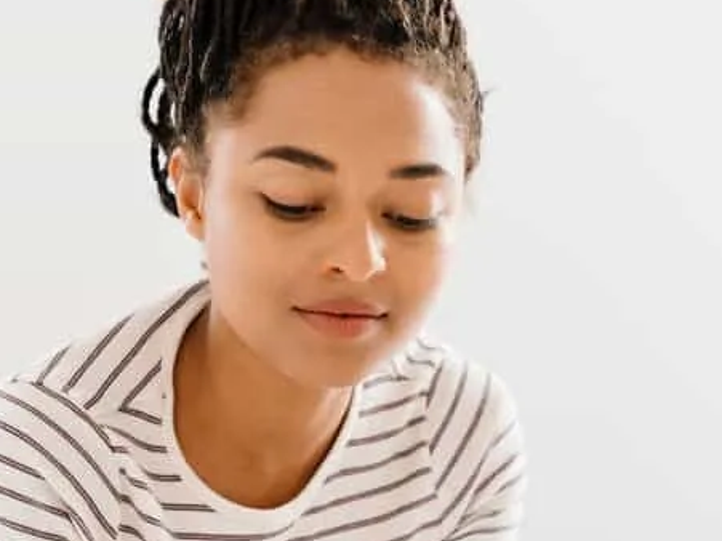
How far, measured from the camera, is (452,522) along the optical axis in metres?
1.33

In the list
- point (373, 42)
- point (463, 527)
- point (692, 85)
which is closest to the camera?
point (373, 42)

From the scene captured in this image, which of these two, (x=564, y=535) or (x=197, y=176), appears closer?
(x=197, y=176)

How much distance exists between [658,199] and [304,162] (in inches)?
81.4

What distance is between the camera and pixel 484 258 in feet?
10.3

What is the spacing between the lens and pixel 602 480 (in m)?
3.15

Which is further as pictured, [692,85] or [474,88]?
[692,85]

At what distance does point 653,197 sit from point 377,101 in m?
2.04

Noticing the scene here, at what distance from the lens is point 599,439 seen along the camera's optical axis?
10.3 feet

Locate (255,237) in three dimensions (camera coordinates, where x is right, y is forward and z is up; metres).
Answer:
(-0.06, 1.10, 0.02)

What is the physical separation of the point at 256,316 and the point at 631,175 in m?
2.05

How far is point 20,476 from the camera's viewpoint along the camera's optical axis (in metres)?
1.17

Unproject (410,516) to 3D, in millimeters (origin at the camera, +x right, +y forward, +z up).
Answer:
(32, 1304, -157)

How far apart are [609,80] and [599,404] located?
19.3 inches

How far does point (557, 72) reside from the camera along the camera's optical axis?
3.12 m

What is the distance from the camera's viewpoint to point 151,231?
319cm

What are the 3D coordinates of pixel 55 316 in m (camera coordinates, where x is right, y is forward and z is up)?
(-0.48, 3.20, -0.07)

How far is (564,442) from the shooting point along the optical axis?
3.16m

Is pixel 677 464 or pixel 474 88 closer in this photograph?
pixel 474 88

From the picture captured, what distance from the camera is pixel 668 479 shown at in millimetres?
3135

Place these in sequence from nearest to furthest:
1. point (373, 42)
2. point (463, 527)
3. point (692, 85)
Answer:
point (373, 42), point (463, 527), point (692, 85)

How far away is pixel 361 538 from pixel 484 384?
0.46 feet

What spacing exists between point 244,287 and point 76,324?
211 centimetres
